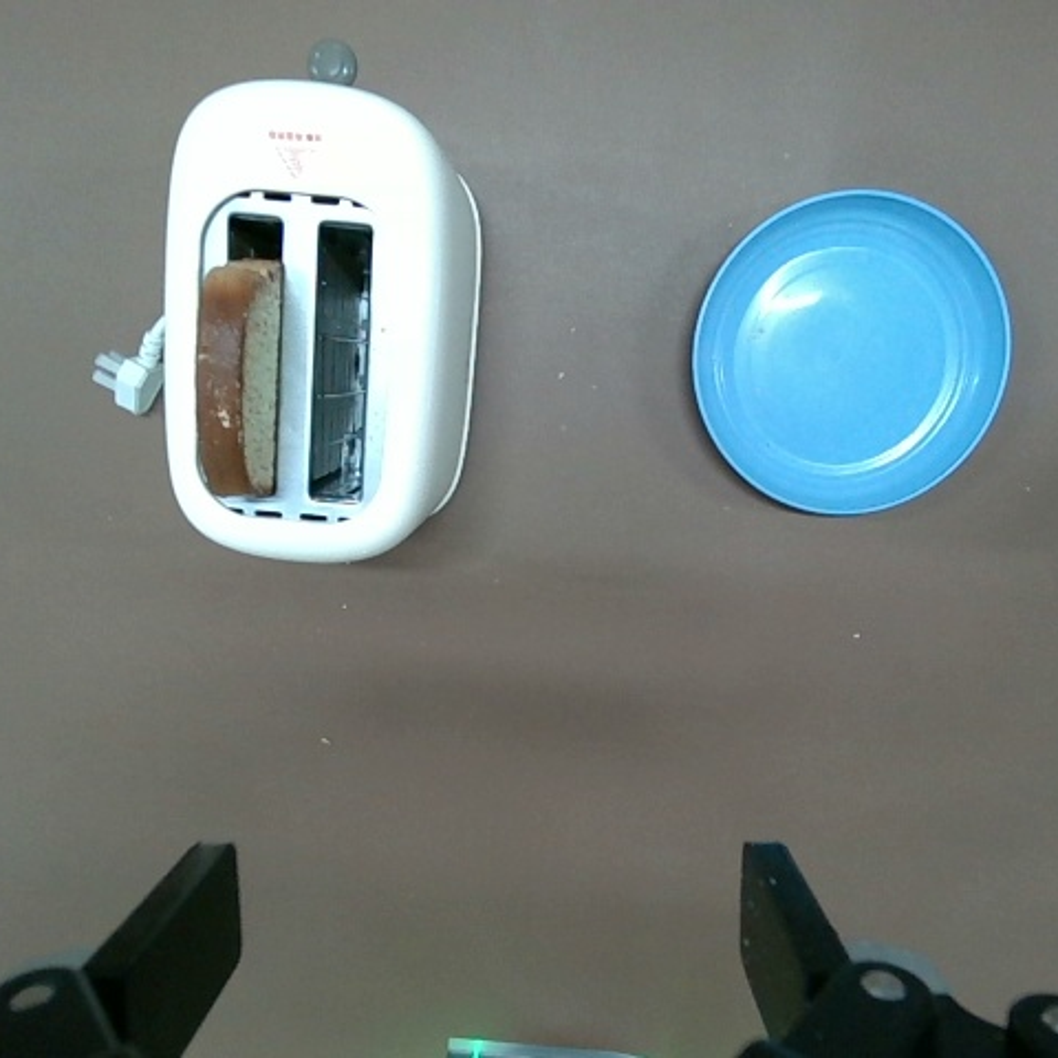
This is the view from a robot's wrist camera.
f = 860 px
> Confirm or deny: the blue plate is wider than 32 cm. True or false?
False
> The white toaster or the blue plate, farther from camera?
blue plate
> Work out how far the blue plate at (x=854, y=347) is from the white toaster at (x=406, y=329). I need it in cm. Digits only.
30.1
